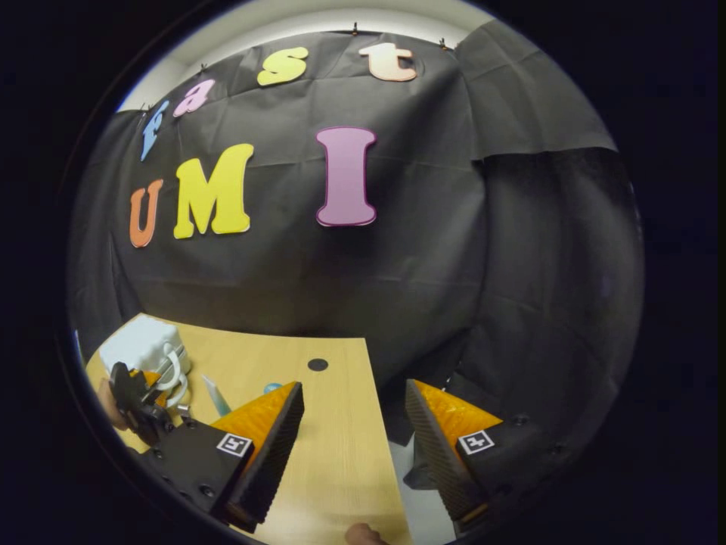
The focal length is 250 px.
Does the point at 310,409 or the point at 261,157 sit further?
the point at 261,157

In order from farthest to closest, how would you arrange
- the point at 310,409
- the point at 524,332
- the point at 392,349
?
the point at 392,349, the point at 524,332, the point at 310,409

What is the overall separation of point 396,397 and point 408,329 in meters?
0.35

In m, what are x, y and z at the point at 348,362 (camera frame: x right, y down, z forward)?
(-0.039, 0.281, 0.645)

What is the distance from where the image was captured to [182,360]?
482 millimetres

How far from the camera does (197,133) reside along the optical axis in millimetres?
600

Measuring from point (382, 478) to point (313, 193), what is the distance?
767mm

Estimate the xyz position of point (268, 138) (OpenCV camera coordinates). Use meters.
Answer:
(-0.274, -0.469, 0.616)

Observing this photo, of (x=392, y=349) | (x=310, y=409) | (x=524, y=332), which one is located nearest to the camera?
(x=310, y=409)

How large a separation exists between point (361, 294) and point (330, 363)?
0.813 ft

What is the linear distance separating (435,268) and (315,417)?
57.0 centimetres

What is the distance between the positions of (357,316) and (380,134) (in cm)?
63.4

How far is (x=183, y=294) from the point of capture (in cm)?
71.0

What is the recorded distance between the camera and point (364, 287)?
73.9cm

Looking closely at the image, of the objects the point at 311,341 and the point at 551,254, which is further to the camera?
the point at 311,341

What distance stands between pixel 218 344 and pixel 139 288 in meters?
0.47

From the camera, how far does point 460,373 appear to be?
84.3 centimetres

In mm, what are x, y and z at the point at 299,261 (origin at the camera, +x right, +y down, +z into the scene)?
(-181, -39, 704)

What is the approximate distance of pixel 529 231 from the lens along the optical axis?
581mm

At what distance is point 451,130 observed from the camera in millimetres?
662

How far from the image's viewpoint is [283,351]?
67.7 centimetres

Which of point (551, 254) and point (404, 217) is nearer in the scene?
point (551, 254)

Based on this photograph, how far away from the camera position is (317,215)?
673mm
